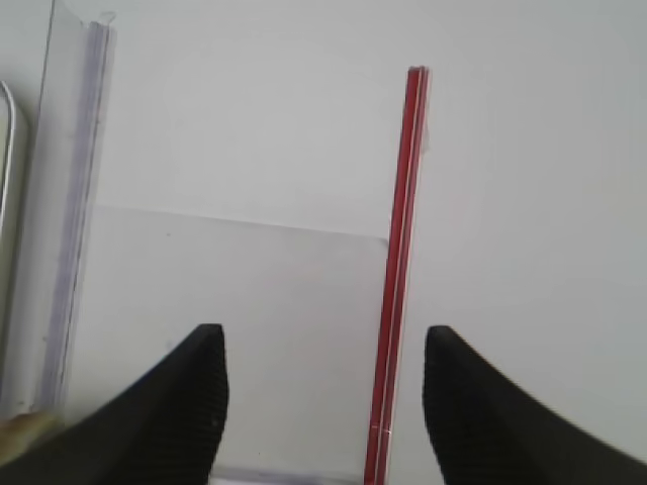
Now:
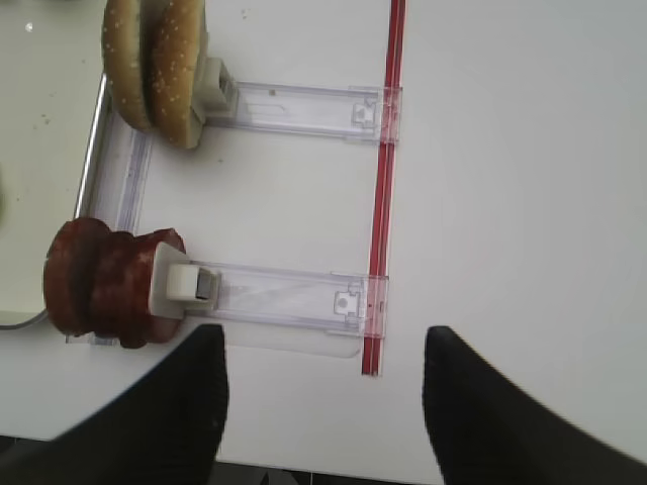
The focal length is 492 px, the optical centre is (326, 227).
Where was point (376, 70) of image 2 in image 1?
[354, 452]
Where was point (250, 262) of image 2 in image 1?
out of view
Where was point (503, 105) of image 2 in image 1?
out of view
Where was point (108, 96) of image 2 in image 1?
out of view
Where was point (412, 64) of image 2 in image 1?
[404, 444]
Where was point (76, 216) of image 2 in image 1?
out of view
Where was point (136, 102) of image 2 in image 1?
out of view
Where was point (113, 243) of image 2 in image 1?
out of view
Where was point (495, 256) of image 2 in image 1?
out of view
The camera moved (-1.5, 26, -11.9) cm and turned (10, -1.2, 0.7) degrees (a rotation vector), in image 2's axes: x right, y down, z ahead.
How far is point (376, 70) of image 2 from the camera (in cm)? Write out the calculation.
Same point in image 1: (354, 452)
Lens distortion: small
Corrected for the turn = (354, 452) rotated by (-10, 1.2, -0.7) degrees = (371, 566)
Disparity in y = 566 - 70 = 496 px
Pixels from centre = 566 - 227 = 339 px
Depth = (focal length * move down - pixels from centre * move ahead) / disparity = (492 * 26 - 339 * (-11.9)) / 496 = (12792 - (-4034.1)) / 496 = 16826.1 / 496 = 33.9 cm
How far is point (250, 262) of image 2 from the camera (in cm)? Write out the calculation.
Same point in image 1: out of view, so can't triangulate
Estimated depth ≈ 31.3 cm
